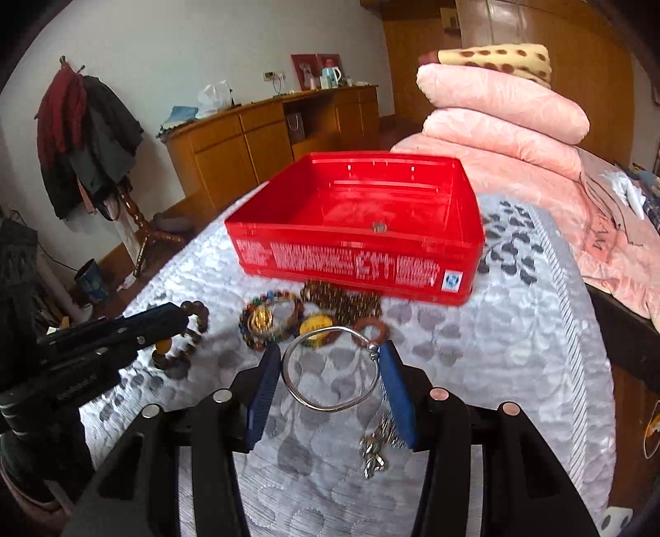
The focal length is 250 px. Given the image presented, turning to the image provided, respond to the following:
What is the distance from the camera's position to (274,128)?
1558 millimetres

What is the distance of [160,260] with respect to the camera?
1.341 metres

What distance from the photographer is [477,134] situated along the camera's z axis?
660 millimetres

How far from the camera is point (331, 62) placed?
206.8 centimetres

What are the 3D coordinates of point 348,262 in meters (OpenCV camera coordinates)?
(0.016, -0.016, 0.216)

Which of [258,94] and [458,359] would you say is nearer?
[458,359]

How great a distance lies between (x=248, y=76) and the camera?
1578 mm

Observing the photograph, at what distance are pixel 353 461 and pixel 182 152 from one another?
1.749m

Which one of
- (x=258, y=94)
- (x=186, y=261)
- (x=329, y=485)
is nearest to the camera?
(x=329, y=485)

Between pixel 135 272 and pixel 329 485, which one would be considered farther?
pixel 135 272

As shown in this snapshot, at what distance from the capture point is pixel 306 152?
72.91 inches

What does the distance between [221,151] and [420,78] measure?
1.231 m

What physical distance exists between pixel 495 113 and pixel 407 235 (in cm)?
83.0

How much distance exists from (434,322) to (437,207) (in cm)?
20.5

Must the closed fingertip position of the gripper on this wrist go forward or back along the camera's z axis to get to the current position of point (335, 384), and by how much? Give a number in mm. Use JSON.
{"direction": "forward", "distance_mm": 47}

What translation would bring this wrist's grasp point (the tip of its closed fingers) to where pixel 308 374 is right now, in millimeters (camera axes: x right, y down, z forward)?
(-18, 35, 57)

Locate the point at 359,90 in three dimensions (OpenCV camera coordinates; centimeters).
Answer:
(29.7, -194.3, 203.1)

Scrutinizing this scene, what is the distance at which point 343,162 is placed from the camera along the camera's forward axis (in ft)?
1.237

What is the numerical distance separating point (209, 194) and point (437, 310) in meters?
1.599

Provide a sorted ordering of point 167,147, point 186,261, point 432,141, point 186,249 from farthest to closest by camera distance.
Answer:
1. point 167,147
2. point 432,141
3. point 186,249
4. point 186,261

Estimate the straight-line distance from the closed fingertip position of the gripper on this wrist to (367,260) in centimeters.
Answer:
10.0

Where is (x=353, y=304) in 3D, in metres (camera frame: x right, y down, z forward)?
(0.021, 0.020, 0.221)

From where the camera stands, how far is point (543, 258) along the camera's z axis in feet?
0.748

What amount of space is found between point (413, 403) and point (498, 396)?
127 millimetres

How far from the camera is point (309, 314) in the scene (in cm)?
22.9

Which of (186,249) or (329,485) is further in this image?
(186,249)

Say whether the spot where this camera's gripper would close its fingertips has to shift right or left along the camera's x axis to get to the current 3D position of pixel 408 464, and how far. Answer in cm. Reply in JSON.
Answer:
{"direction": "right", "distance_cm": 4.9}
